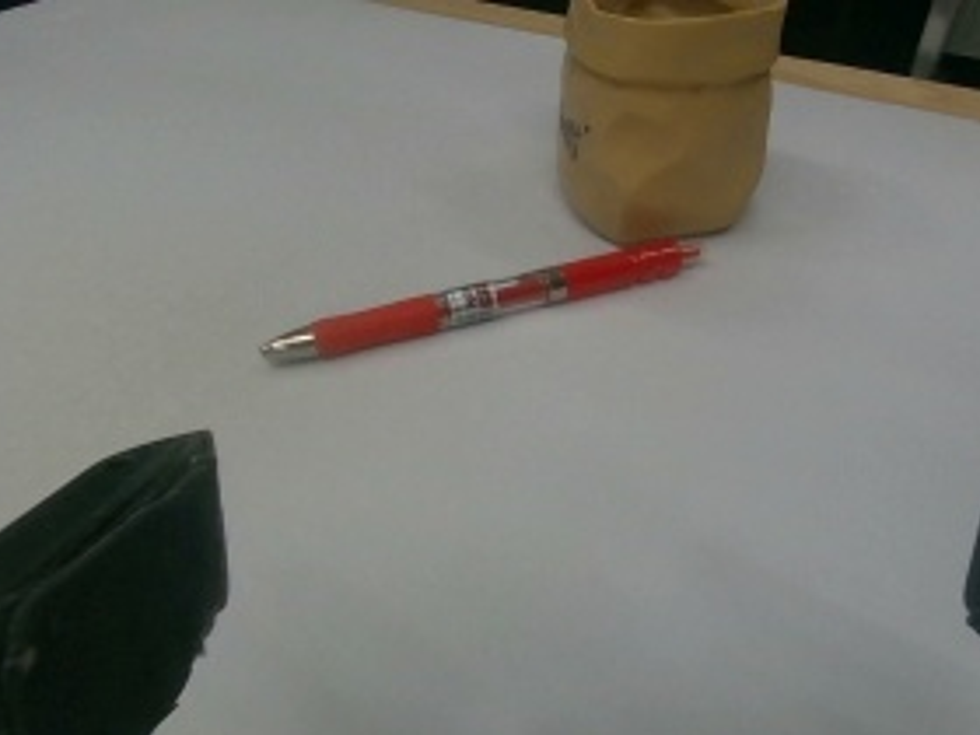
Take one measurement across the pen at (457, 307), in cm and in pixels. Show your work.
Actual size ≈ 14.7 cm
Edge pixels: (265, 352), (698, 251)
Size in pixels = √((698 − 265)² + (352 − 251)²) = 445 px
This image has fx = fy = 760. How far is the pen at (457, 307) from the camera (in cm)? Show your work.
Distance from the camera = focal length × actual size / size in pixels = 760 × 14.7 / 445 = 25.1 cm
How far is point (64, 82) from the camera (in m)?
0.422
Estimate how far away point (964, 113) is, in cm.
40.5
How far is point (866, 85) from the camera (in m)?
0.440
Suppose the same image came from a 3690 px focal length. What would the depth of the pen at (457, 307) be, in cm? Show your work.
Distance from the camera = focal length × actual size / size in pixels = 3690 × 14.7 / 445 = 121.9 cm
